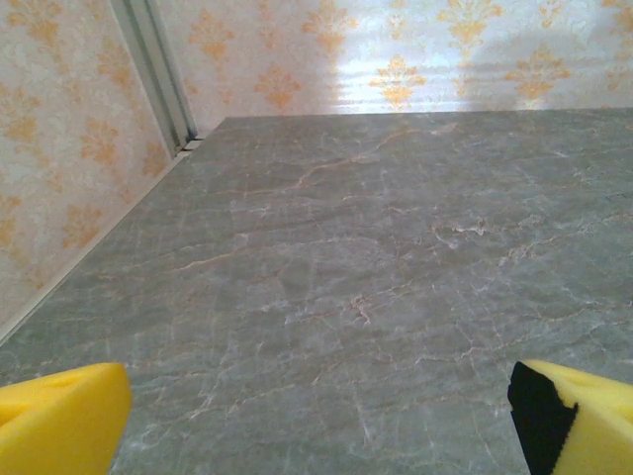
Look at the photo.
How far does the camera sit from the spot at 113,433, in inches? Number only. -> 3.5
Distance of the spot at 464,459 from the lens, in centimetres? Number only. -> 16.5
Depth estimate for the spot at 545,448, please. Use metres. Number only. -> 0.080
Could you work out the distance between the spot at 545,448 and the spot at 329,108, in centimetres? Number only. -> 44.8
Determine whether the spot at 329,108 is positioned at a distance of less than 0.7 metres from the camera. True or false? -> True.
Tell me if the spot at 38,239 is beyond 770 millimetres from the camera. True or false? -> False.
